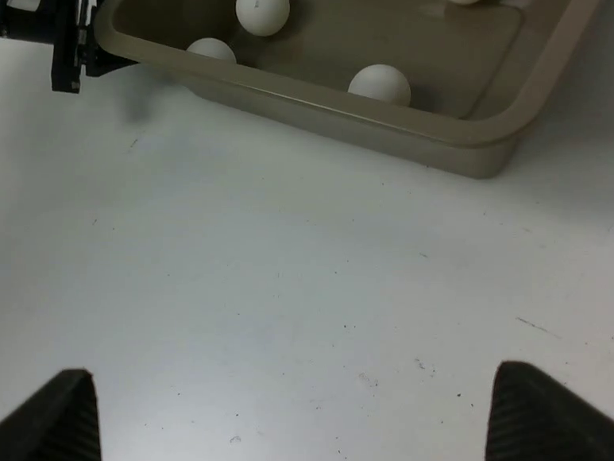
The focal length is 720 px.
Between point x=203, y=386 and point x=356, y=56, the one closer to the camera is point x=203, y=386.
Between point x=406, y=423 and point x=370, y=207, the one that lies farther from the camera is point x=370, y=207.
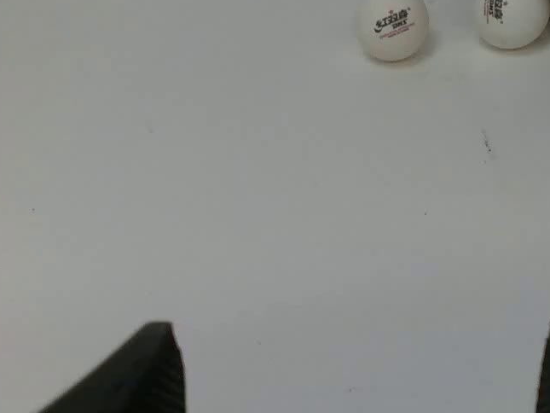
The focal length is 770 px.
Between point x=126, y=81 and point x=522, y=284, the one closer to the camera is point x=522, y=284.
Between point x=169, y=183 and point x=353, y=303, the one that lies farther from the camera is point x=169, y=183.
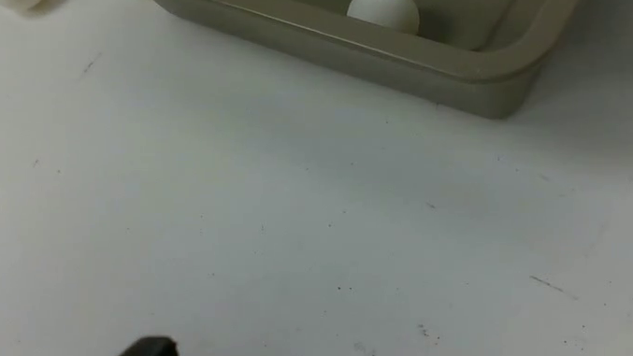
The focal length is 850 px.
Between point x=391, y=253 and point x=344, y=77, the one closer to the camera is point x=391, y=253.
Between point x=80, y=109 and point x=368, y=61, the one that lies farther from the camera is point x=80, y=109.
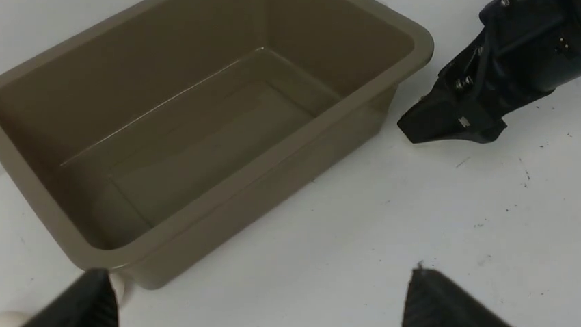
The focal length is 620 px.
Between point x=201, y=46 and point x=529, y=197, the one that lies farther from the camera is point x=201, y=46.
